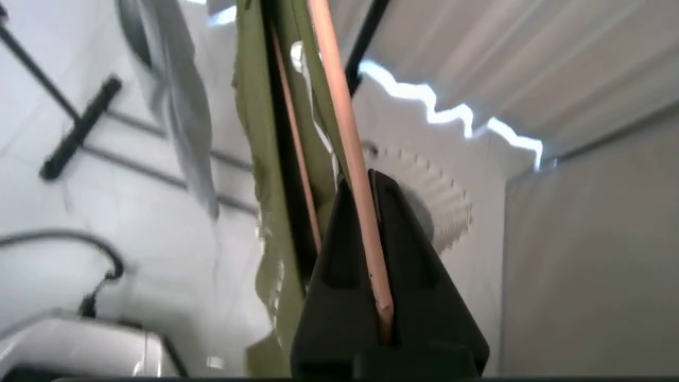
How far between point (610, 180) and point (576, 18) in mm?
543

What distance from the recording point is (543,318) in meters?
1.154

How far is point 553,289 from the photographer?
3.831 ft

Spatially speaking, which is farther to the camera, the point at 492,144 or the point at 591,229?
the point at 492,144

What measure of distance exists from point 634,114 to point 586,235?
56.8 cm

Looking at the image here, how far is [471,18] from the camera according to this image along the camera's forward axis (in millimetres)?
1155

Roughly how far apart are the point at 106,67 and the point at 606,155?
1826 millimetres

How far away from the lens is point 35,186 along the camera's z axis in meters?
1.036

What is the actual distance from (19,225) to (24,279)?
0.162 metres

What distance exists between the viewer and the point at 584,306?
1049mm

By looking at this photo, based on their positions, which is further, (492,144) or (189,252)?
(492,144)

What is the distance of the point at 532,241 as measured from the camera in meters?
1.345

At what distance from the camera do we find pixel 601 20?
1039 mm

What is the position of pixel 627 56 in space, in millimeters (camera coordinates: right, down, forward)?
(962, -441, 1120)

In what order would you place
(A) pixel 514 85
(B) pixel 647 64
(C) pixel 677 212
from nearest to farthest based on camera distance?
1. (C) pixel 677 212
2. (B) pixel 647 64
3. (A) pixel 514 85

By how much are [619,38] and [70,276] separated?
6.000 ft

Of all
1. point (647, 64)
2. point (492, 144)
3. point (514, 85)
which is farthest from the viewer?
point (492, 144)

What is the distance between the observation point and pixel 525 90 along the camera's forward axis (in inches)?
53.70

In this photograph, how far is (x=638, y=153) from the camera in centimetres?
109.9

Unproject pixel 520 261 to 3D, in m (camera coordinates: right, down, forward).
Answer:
(0.730, 0.286, 1.358)

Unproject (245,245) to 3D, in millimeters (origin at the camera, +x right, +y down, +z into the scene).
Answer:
(-310, 187, 1154)

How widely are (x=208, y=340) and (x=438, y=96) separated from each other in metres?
1.320

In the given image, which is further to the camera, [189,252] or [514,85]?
[514,85]
